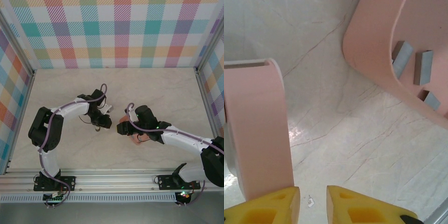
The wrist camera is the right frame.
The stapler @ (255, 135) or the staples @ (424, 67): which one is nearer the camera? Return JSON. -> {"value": "stapler"}
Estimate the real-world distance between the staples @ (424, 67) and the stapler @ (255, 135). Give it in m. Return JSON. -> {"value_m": 0.142}
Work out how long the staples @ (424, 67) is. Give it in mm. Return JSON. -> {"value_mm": 25}
